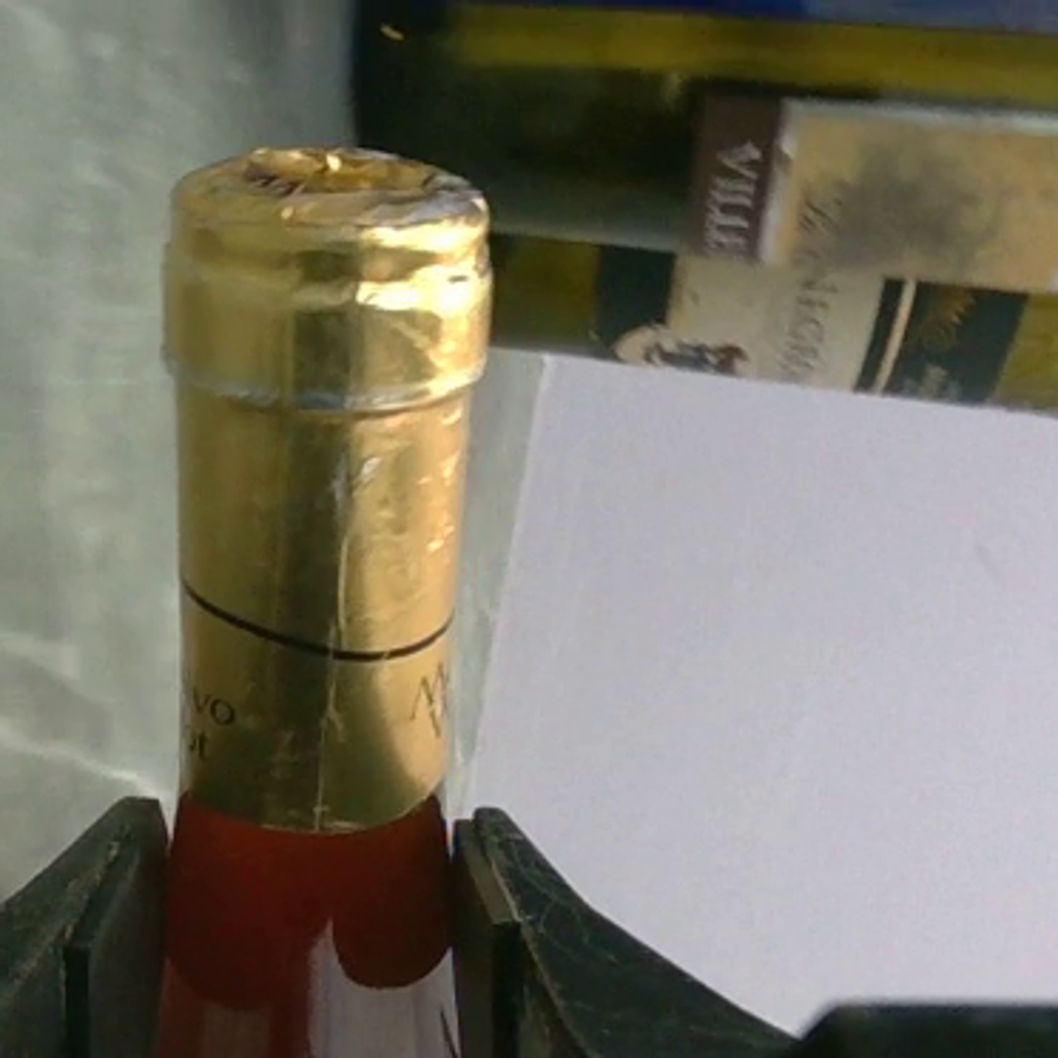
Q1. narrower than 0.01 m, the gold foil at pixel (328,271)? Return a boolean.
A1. False

